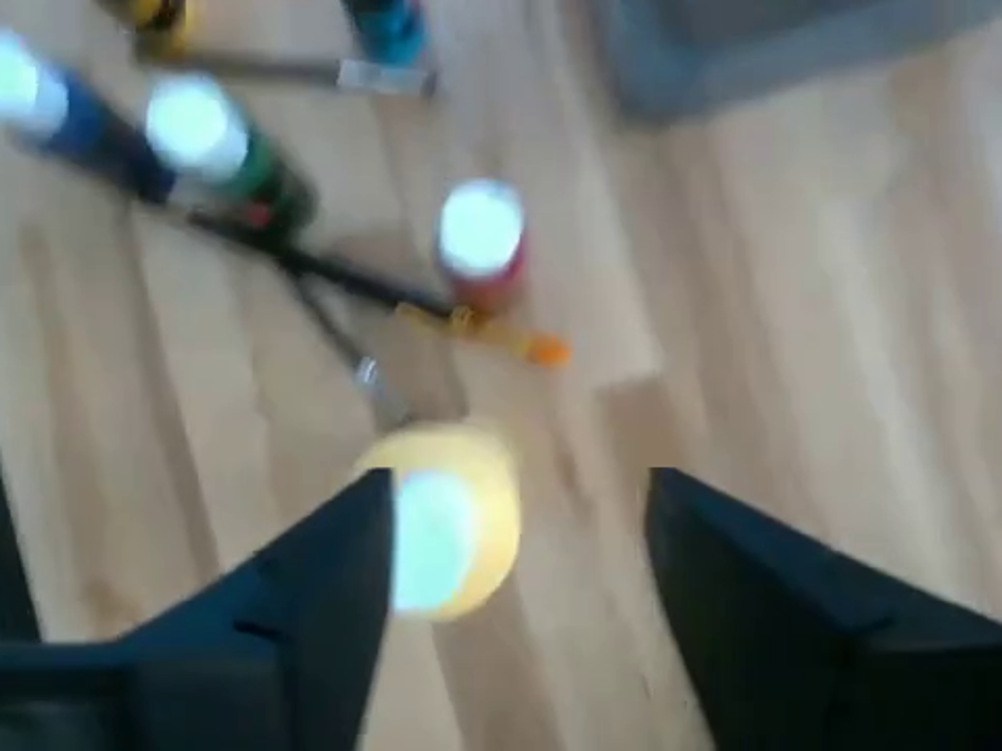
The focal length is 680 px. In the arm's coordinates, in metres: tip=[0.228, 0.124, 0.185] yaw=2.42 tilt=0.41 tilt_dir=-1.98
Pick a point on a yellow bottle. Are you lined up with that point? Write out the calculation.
Yellow bottle: pixel (441, 537)
Spot straight below the gripper: (551, 429)
Error right in the image ≈ -0.022 m
Error up in the image ≈ -0.015 m
Image right, in the arm's axes = (cos(yaw), sin(yaw)) = (cos(2.42), sin(2.42)) = (-0.751, 0.661)
Image up, in the arm's axes = (-sin(yaw), cos(yaw)) = (-0.661, -0.751)
Move = error right * image right + error up * image up = -0.022 * (-0.751, 0.661) + (-0.015) * (-0.661, -0.751) = (0.026, -0.003) m
New position = tip + move = (0.228, 0.124) + (0.026, -0.003) = (0.254, 0.121) m
Length of the move = sqrt(0.026^2 + (-0.003)^2) = 0.026 m
Lined up (within 0.02 m)? 0.026 >= 0.02, so no
